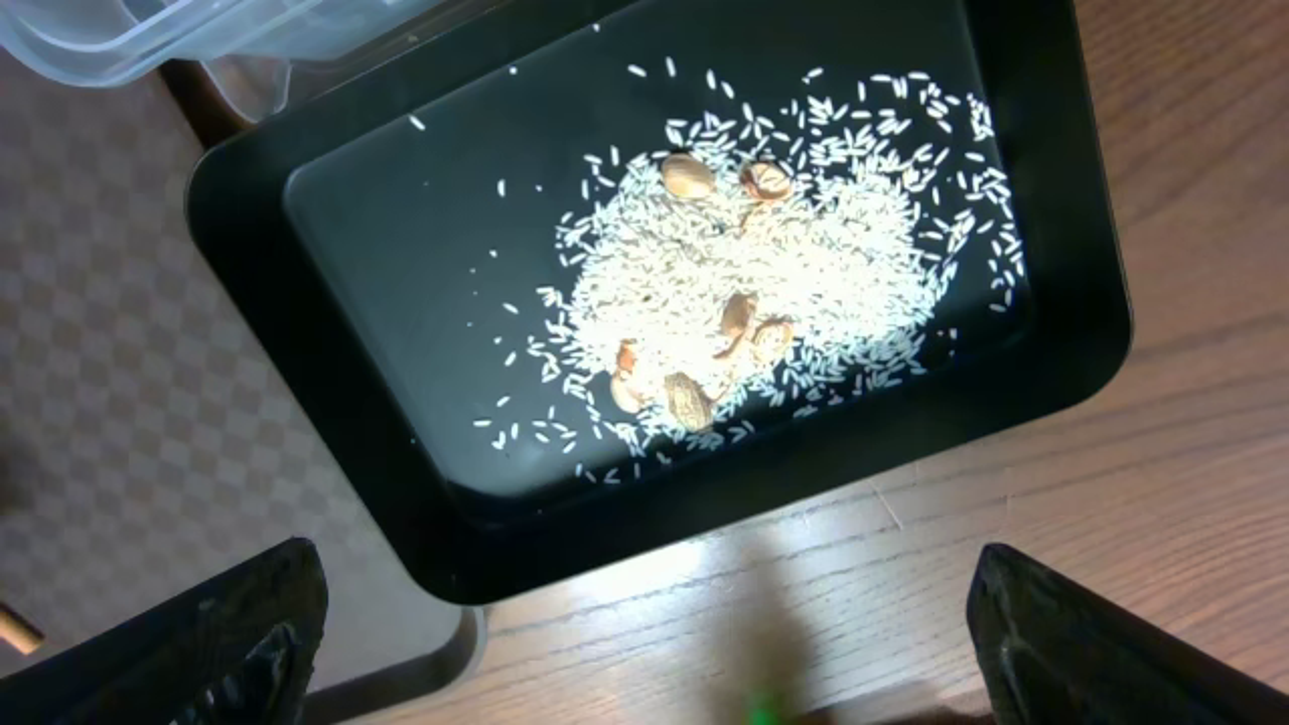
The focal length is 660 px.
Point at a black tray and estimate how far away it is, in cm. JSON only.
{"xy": [343, 254], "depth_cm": 24.9}
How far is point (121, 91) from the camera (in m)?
0.230
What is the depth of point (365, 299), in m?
0.255
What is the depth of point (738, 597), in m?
0.303
